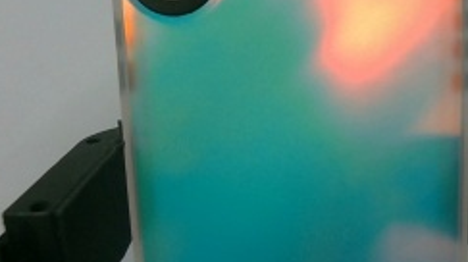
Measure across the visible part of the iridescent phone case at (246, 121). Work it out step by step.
Real size ≈ 6.2 cm
Edge pixels: (124, 121), (463, 121)
Size in pixels = 463 - 124 = 339 px
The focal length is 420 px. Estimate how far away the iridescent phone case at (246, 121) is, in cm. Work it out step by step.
Depth = focal length × real size / size in pixels = 420 × 6.2 / 339 = 7.7 cm
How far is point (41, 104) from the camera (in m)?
0.217
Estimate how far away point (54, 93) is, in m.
0.221
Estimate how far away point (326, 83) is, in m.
0.074
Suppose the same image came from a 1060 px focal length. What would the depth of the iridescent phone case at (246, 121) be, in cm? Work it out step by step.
Depth = focal length × real size / size in pixels = 1060 × 6.2 / 339 = 19.4 cm
